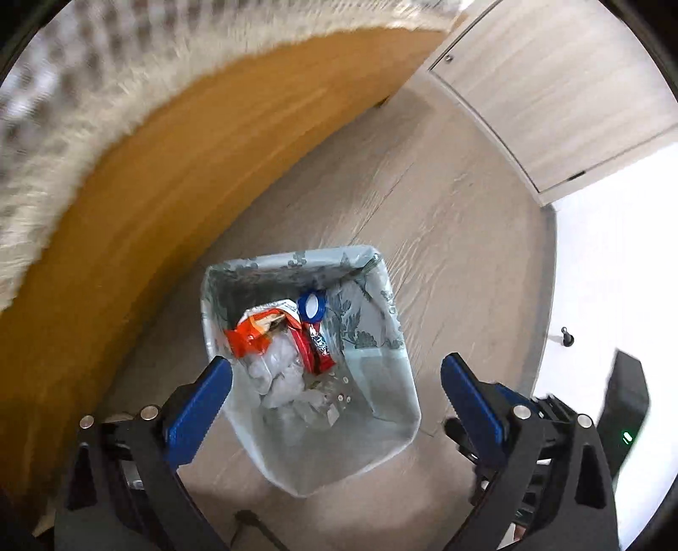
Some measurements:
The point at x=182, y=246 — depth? 9.9 inches
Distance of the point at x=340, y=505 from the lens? 15.4 inches
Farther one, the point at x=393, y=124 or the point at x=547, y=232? the point at x=547, y=232
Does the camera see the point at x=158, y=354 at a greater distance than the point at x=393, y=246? no
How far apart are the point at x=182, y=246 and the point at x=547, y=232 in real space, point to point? 54.8 inches
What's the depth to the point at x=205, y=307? 8.8 inches
